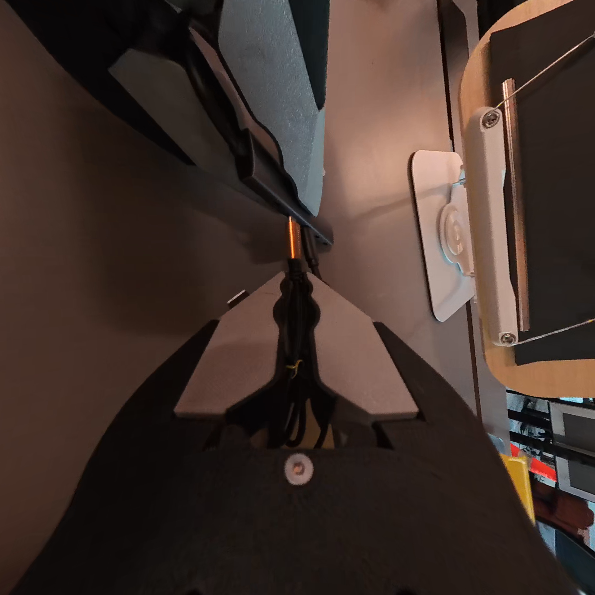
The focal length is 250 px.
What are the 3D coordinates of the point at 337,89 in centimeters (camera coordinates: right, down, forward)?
(3.6, -18.8, 22.6)

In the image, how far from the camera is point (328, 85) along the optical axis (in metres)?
0.218

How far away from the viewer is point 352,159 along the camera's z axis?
23.9 centimetres

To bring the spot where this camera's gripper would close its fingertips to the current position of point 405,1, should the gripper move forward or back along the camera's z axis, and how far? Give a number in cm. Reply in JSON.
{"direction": "forward", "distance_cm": 14.4}

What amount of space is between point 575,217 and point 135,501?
0.326m

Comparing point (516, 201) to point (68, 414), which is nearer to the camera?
point (68, 414)

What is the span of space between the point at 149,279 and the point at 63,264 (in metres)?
0.035

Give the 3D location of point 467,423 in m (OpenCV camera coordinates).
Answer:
(0.042, 0.031, 0.062)

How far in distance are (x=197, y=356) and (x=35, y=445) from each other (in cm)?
9.8

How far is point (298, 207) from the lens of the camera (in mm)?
140

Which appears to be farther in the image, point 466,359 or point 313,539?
point 466,359

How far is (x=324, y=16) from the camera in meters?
0.074

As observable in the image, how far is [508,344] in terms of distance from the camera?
235mm

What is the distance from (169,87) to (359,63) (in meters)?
0.241

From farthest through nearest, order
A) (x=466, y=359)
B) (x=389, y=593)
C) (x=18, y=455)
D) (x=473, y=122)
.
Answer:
(x=466, y=359)
(x=473, y=122)
(x=18, y=455)
(x=389, y=593)

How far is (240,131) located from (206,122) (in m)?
0.013

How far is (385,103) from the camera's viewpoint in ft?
0.894

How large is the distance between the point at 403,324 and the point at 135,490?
28.8 centimetres

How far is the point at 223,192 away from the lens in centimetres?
16.1

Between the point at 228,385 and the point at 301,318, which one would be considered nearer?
the point at 228,385

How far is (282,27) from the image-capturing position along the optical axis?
0.076 metres

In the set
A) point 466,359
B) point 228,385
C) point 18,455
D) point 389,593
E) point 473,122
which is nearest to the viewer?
point 389,593

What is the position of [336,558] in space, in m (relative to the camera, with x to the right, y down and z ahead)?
(0.006, 0.041, 0.039)

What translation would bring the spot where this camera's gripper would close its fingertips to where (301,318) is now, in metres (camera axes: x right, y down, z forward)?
(0.002, 0.026, -0.022)

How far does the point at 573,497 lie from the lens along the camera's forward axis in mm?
1779

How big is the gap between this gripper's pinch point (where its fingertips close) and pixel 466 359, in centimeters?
39.3

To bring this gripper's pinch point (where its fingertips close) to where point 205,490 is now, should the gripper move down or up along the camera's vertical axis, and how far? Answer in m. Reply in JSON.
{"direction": "down", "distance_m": 0.051}
